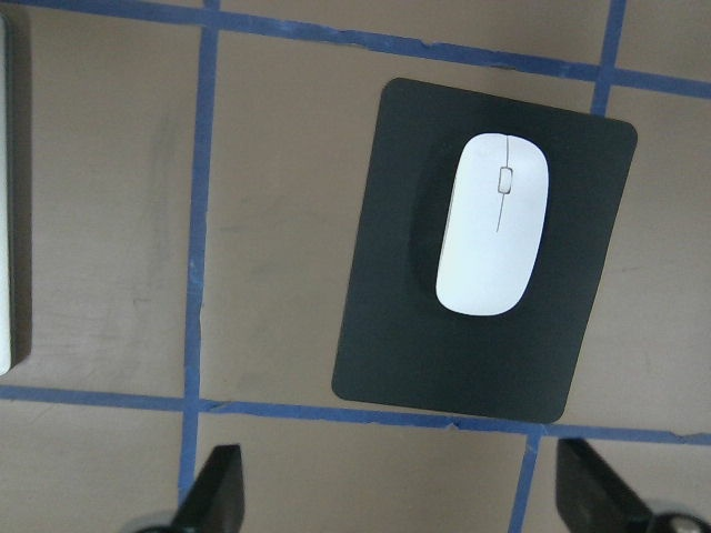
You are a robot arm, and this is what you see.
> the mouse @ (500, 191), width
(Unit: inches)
2.3 inches
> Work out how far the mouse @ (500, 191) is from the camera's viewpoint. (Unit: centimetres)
30.2 centimetres
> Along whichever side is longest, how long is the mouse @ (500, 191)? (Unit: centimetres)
11.1 centimetres
